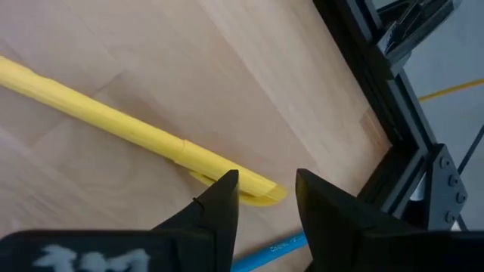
> From the camera's view, does putting your hand on the left side of the yellow pen at [129, 129] and pushing move the yellow pen at [129, 129] toward the blue pen at [269, 248]?
Options: no | yes
yes
> Pulling the yellow pen at [129, 129] to centre it in the picture: is the trailing edge its right or left side?
Options: right | left
left
> Would a line sliding down from the top of the photo reach the blue pen at [269, 248] before the yellow pen at [129, 129]?
Options: yes | no
no
